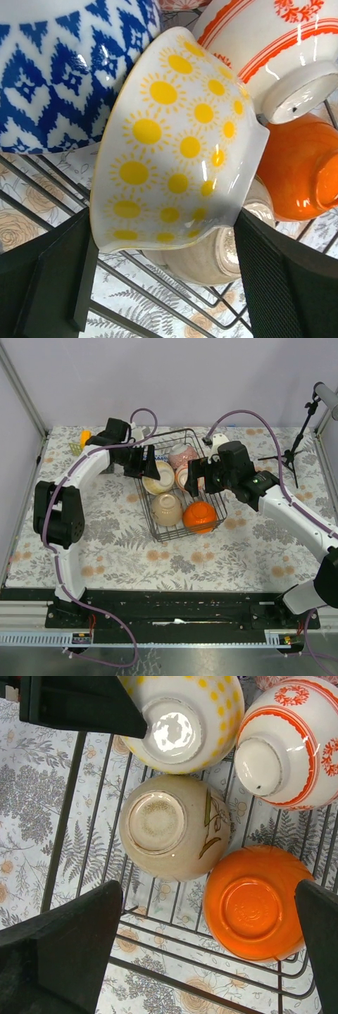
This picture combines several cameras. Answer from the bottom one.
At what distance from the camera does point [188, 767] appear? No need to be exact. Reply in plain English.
The camera is 0.28 m from point [188, 767].
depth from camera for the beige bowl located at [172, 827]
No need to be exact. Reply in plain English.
The depth is 0.28 m.
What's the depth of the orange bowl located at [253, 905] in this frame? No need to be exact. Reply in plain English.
Looks like 0.25 m.
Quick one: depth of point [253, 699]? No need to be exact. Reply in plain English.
About 0.34 m.
